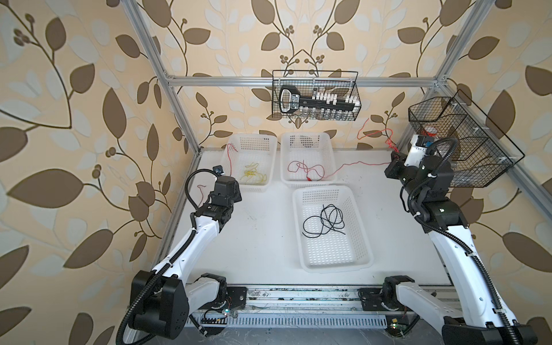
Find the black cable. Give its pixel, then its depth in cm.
(330, 219), 93.3 cm
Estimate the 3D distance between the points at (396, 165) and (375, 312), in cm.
51.4
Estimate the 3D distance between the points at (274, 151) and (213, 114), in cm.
36.7
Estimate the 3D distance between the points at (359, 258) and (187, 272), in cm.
61.9
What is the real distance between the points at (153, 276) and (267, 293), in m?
0.46
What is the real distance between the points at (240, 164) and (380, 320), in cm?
90.4
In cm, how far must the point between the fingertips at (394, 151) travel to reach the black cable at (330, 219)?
40.1
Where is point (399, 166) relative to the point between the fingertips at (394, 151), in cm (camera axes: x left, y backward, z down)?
3.2, 8.8, 5.0
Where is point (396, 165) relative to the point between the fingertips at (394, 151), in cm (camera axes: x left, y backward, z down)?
4.0, 8.8, 4.9
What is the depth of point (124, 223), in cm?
72.7
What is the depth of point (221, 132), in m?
1.17
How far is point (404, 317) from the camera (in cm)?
71.7
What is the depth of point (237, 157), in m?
1.18
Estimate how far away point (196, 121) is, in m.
1.12
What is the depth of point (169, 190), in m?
1.00
